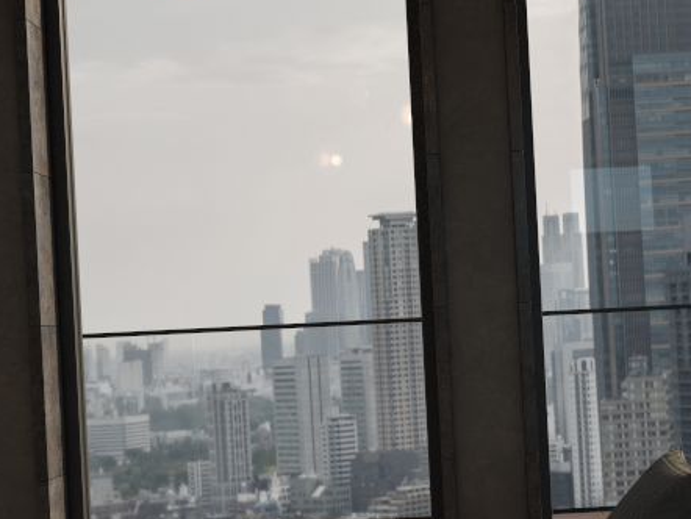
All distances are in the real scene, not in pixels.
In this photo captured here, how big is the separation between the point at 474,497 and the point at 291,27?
6.82ft

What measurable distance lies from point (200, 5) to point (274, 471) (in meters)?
1.95

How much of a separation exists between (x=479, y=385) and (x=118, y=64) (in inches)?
78.7

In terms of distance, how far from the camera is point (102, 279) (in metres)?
5.85

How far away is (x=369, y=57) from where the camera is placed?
5810 mm

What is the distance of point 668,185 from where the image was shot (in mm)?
5678

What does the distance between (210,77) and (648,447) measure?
7.80ft

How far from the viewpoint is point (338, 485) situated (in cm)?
572

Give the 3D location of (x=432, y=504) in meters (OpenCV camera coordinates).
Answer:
(0.36, 1.01, 5.65)

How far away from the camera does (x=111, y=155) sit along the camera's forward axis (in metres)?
5.87

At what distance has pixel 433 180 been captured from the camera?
17.9 feet

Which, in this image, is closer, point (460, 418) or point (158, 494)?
point (460, 418)

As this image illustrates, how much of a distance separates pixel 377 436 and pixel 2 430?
1.47 meters

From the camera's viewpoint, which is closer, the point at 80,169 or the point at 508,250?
the point at 508,250

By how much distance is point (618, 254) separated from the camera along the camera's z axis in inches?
224

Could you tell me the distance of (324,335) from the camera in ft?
18.9

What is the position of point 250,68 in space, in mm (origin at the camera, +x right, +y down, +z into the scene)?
(-382, -788, 5845)

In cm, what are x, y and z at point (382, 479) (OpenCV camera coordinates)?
(15, 91, 571)

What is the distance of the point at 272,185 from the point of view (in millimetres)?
5813

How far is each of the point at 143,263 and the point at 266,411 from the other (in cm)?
79
